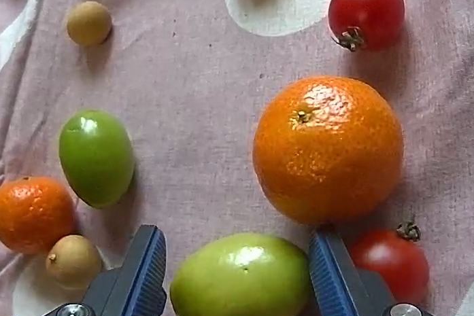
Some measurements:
* **the orange at (327, 138) to the green fruit at (93, 141) dist:** 0.11 metres
* **width of the orange at (327, 138):** 0.04 metres
